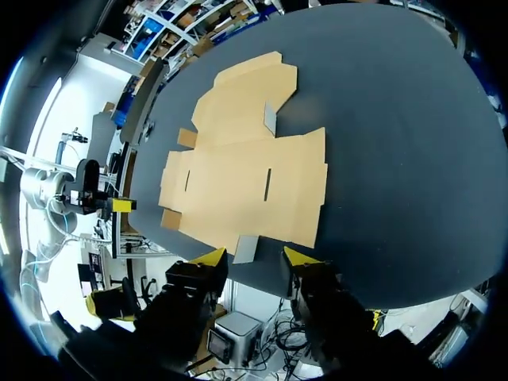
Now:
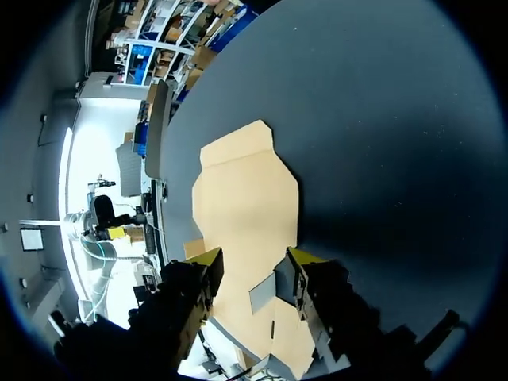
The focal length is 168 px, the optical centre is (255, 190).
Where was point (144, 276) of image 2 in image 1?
[91, 254]
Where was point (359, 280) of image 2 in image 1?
[340, 100]
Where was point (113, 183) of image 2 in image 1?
[86, 140]
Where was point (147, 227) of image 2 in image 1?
[110, 190]
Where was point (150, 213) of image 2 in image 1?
[115, 174]
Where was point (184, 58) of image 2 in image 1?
[185, 46]
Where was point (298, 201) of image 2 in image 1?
[296, 76]
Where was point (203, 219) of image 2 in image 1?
[203, 118]
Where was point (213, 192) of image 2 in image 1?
[222, 94]
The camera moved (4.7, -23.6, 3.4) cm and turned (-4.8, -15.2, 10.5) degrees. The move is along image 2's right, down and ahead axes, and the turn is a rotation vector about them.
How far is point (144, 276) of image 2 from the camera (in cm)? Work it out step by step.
Match in image 1: (91, 254)
Lens distortion: too large to triangulate
Estimated depth ~ 231.0 cm
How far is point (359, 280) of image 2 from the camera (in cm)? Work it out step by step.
Match in image 1: (340, 100)
Lens distortion: too large to triangulate
Estimated depth ~ 10.6 cm
